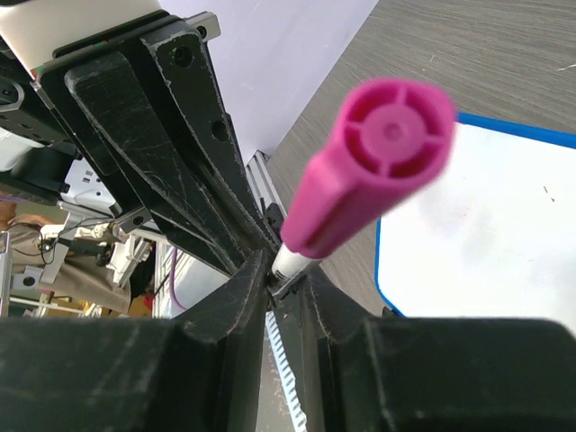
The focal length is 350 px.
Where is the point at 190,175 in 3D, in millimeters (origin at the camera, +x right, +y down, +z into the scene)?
(-42, -17, 148)

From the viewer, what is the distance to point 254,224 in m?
0.157

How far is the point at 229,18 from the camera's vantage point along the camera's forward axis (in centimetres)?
64.9

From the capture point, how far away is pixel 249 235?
158 millimetres

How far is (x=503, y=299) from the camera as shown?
235 millimetres

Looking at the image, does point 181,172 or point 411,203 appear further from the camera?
point 411,203

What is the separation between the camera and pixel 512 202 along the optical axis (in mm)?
211

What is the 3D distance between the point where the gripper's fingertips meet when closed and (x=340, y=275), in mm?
345

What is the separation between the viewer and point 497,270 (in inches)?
9.20

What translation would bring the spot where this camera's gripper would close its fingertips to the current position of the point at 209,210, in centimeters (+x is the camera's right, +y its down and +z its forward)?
(-3.1, -2.0, 0.1)

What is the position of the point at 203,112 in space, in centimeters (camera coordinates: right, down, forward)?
(-3.6, -4.3, 14.7)

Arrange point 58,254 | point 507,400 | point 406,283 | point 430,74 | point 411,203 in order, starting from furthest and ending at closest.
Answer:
point 58,254 → point 430,74 → point 406,283 → point 411,203 → point 507,400

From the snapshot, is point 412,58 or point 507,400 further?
point 412,58

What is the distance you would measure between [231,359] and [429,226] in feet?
0.866

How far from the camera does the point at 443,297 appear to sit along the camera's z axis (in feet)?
0.959

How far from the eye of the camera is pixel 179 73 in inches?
5.44

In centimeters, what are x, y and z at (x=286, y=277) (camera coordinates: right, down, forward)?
(-0.1, 2.1, 11.7)

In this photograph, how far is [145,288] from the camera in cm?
149.4

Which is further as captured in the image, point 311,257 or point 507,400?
point 311,257

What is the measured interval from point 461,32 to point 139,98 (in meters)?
0.472

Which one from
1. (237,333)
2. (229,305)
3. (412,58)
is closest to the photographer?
(237,333)

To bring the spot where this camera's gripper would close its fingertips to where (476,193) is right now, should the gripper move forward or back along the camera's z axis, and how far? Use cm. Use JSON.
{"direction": "forward", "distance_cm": 8.6}

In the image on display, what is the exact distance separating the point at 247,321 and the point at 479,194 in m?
0.210

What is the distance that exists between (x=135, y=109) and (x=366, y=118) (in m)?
0.113

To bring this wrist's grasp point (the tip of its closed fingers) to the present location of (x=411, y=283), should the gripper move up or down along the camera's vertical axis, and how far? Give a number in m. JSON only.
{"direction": "down", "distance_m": 0.045}

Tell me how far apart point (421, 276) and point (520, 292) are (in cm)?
9.7
